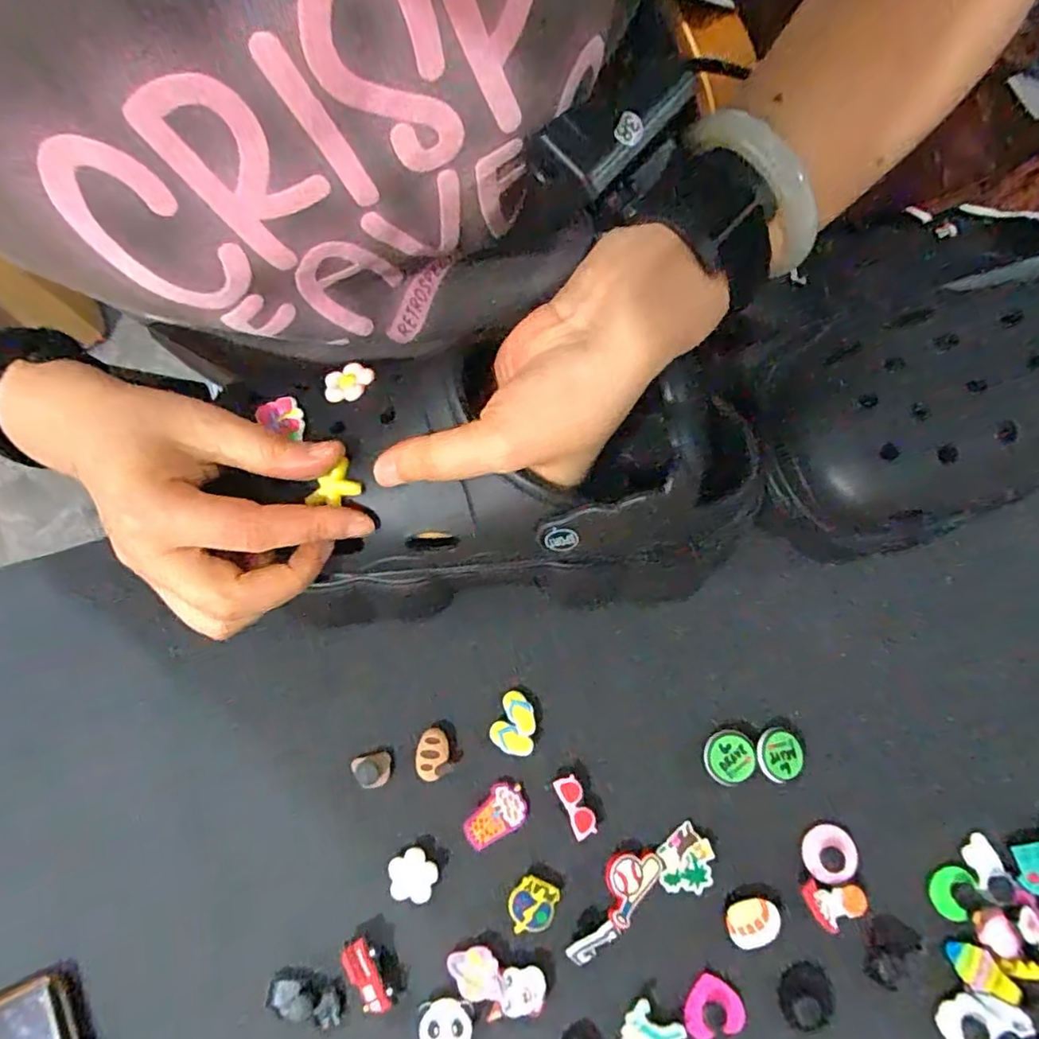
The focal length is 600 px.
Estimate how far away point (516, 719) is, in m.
0.305
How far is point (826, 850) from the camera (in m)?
0.295
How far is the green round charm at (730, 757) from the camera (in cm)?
30.7
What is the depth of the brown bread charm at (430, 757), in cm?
30.6
